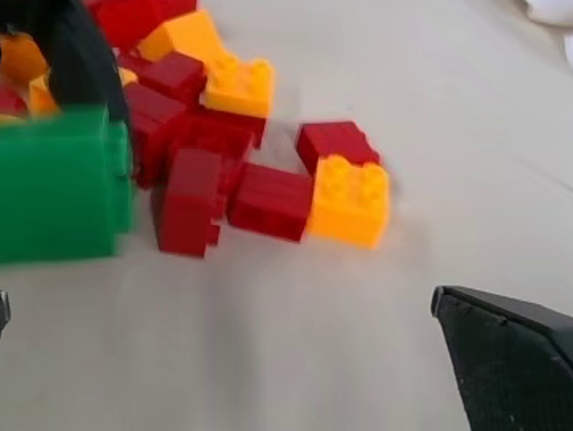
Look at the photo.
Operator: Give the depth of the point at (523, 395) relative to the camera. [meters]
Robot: 0.080 meters
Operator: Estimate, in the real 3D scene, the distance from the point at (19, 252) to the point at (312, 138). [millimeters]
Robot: 175 millimeters
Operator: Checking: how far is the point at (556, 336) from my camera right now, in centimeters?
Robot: 7.8 centimeters
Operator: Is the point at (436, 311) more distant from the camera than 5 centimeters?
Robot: yes
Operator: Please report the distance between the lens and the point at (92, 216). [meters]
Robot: 0.150 meters
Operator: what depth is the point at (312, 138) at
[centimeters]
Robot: 29.9 centimeters
